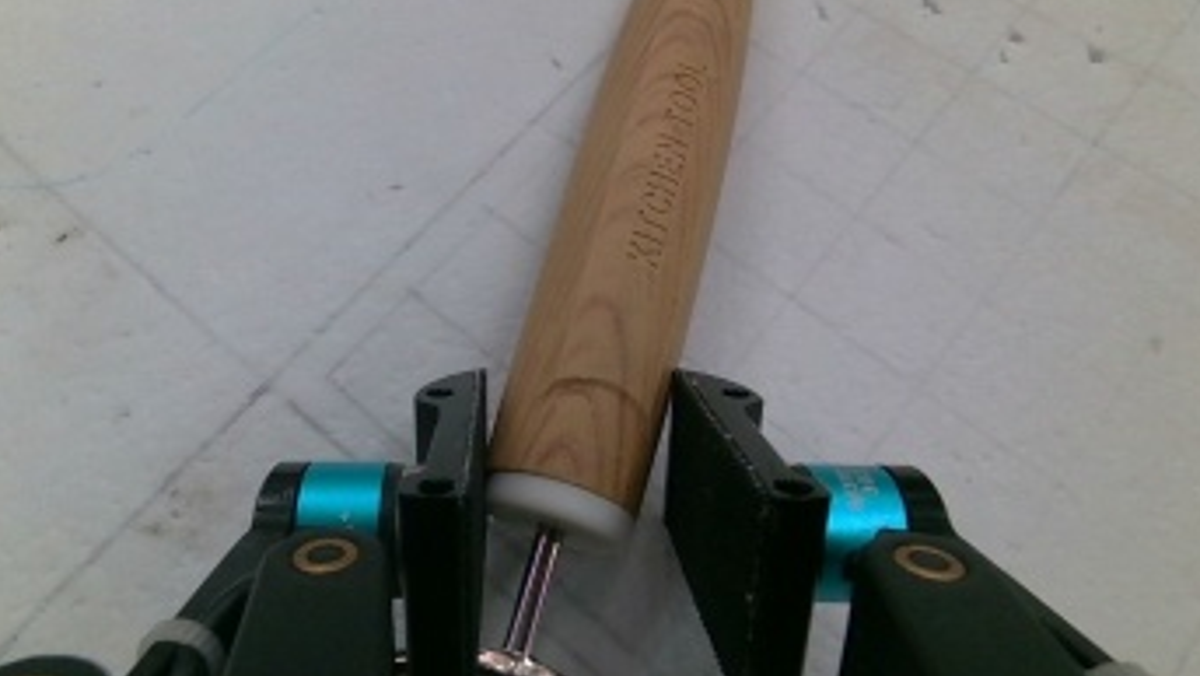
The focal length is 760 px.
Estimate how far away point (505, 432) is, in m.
0.09
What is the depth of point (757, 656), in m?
0.07
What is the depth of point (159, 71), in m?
0.14
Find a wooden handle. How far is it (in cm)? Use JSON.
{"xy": [575, 429], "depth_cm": 8.8}
